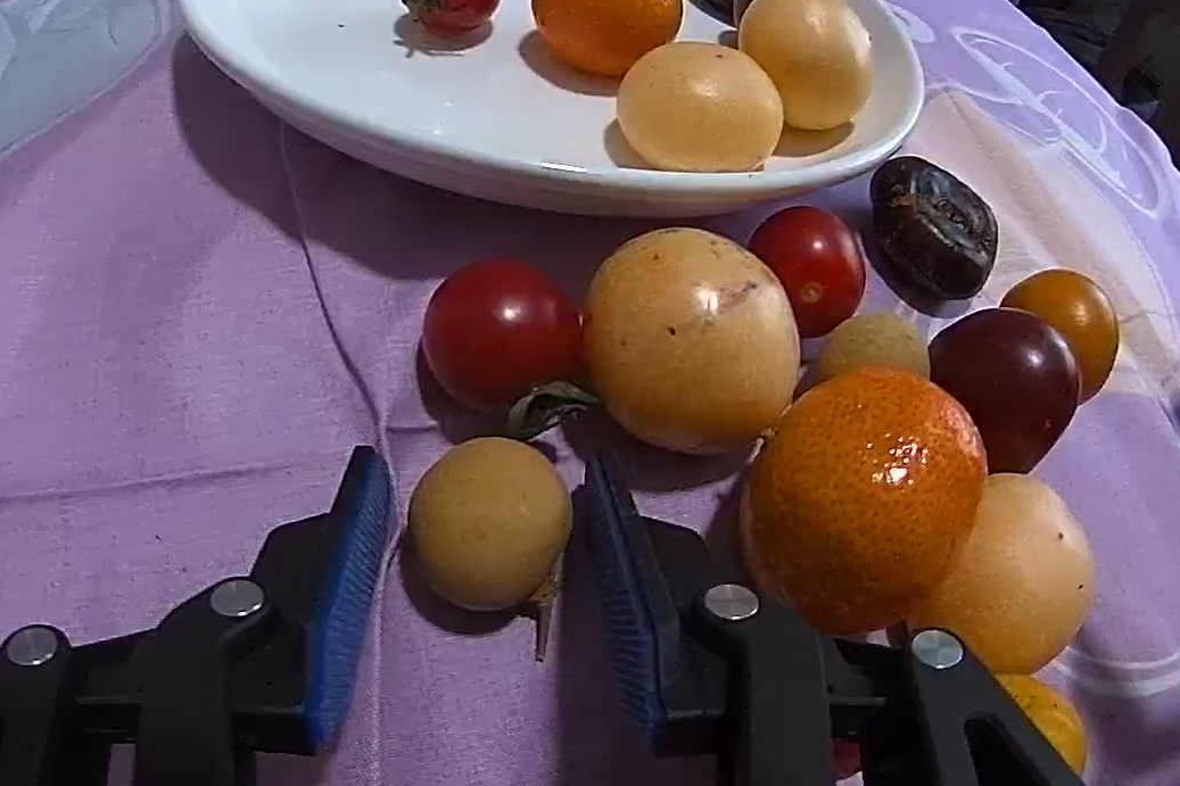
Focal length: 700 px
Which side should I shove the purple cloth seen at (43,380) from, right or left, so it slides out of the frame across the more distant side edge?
left
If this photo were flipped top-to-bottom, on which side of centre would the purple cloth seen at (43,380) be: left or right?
left
